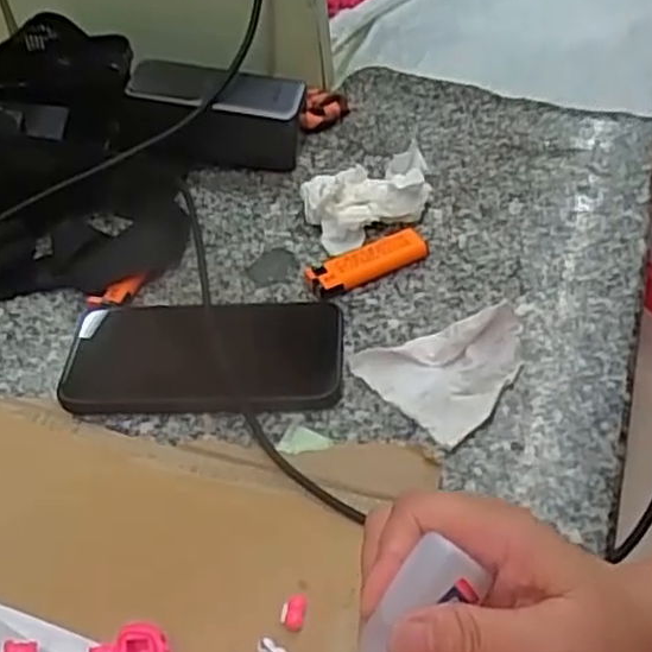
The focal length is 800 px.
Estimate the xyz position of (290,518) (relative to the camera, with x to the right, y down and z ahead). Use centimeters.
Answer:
(-1.8, 9.6, 39.5)

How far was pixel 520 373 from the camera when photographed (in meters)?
0.452

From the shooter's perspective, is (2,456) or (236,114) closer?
(2,456)

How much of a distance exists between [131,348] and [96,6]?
401mm

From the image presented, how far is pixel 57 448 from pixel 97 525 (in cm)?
6.1

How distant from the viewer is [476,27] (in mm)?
724

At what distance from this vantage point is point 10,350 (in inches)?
19.93

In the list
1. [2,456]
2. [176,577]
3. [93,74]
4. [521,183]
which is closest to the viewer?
[176,577]

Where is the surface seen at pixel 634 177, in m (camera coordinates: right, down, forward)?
(0.221, -0.106, 0.572)

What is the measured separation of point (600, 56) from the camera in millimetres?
706

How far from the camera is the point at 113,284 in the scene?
530 mm

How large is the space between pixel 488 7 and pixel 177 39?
29.3cm

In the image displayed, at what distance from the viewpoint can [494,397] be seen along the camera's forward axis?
44.2 centimetres

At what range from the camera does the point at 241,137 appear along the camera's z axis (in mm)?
605

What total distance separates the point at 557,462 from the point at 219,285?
248mm

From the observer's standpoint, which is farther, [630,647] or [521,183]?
[521,183]

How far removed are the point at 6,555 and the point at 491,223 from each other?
1.197 feet

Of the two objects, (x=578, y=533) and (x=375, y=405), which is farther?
(x=375, y=405)

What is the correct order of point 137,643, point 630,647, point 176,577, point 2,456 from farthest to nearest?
point 2,456 > point 176,577 > point 137,643 > point 630,647

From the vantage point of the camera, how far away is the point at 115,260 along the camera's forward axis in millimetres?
548

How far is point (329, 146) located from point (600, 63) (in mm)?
257

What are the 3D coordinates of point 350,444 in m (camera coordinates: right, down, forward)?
(0.013, 0.064, 0.426)

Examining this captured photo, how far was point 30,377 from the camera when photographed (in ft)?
1.602
